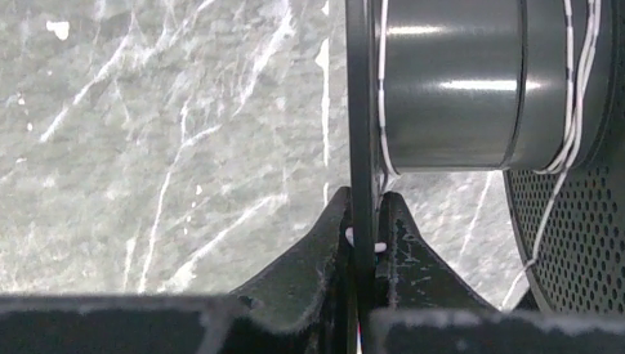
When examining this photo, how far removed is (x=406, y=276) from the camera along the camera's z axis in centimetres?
8.8

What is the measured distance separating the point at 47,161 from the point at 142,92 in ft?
0.231

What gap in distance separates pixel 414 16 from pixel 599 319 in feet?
0.356

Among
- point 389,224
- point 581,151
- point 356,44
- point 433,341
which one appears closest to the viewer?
point 433,341

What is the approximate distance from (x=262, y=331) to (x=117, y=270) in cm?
38.6

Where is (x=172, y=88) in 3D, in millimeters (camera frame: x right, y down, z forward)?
(-93, -61, 393)

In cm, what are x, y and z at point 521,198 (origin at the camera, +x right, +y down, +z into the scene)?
(7.6, 0.8, 19.4)

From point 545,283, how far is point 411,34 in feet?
0.327

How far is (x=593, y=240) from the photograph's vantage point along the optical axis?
0.479 feet

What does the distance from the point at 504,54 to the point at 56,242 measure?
0.335 metres

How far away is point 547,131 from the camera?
139 millimetres

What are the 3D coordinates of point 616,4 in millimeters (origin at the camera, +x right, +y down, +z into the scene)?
(76, -43, 127)

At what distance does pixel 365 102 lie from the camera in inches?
3.72

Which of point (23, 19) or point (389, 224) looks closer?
point (389, 224)

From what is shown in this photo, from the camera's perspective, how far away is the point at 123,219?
399 mm

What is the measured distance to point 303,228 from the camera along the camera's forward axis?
459 millimetres

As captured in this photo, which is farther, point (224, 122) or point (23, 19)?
point (224, 122)

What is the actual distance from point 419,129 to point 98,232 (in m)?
0.304

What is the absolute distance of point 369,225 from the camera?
0.326ft

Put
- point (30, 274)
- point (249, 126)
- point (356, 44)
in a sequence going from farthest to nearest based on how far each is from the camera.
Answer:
point (249, 126), point (30, 274), point (356, 44)

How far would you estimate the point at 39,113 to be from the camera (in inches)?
14.31

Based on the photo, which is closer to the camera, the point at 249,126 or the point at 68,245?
the point at 68,245

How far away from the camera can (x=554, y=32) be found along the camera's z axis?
0.129 meters
